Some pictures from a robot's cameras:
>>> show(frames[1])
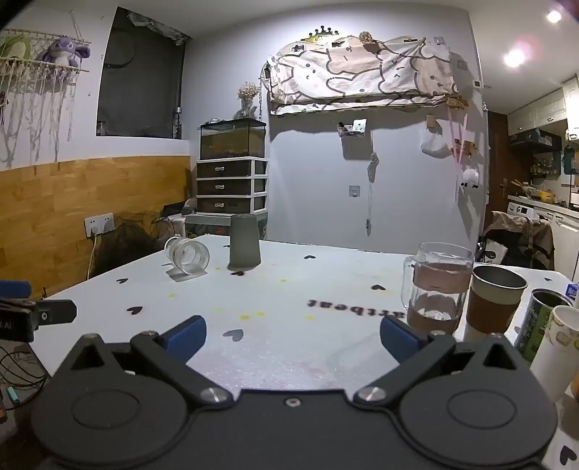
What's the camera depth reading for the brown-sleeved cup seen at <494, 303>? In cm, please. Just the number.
25.3
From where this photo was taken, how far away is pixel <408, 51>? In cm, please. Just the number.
96.9
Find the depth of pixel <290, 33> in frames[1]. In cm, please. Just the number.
114.8
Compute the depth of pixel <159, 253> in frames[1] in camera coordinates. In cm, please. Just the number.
70.4
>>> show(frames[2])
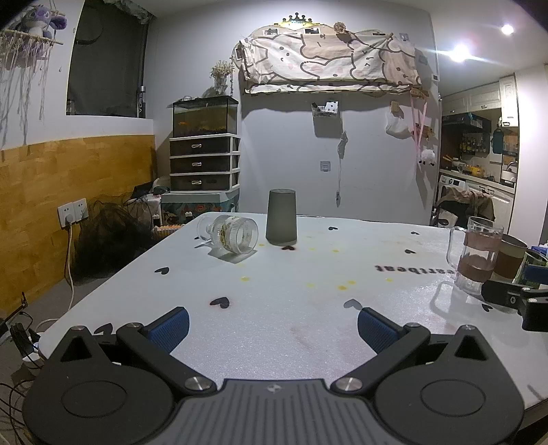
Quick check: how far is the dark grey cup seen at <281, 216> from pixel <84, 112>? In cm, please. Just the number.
108.5
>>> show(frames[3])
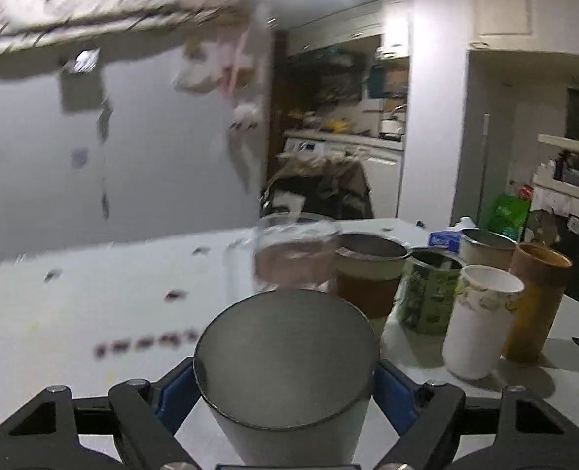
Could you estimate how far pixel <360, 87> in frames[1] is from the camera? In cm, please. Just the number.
109.3
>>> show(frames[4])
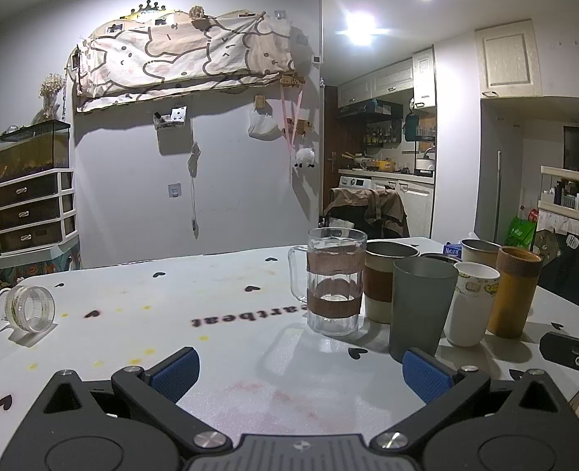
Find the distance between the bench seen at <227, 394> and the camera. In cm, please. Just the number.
27.6
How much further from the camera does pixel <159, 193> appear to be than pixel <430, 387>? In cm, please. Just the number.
113.2
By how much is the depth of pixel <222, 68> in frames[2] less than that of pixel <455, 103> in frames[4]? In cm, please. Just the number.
67.7
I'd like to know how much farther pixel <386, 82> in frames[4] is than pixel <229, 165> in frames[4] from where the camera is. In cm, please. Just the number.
124.7
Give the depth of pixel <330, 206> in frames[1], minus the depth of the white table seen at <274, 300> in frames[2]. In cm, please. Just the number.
97.1
